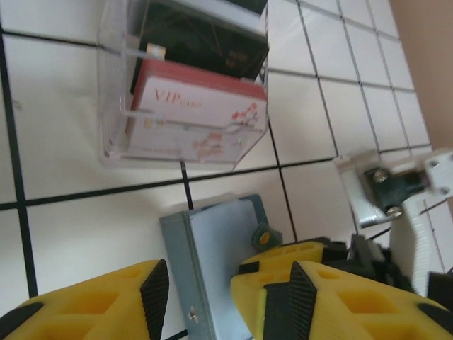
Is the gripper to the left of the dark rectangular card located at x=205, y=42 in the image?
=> no
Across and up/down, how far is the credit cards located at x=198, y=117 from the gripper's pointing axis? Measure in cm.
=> You'd move 1.9 cm to the left and 2.4 cm up.
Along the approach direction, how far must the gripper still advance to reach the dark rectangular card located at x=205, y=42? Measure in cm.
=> 12.1 cm in the pointing direction.
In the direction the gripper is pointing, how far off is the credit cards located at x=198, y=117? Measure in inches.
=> The credit cards located at x=198, y=117: 4.2 in.
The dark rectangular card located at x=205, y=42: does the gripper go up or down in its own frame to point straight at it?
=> It's up in the gripper's frame.
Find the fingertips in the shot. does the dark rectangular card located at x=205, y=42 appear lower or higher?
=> The dark rectangular card located at x=205, y=42 is higher in the shot.
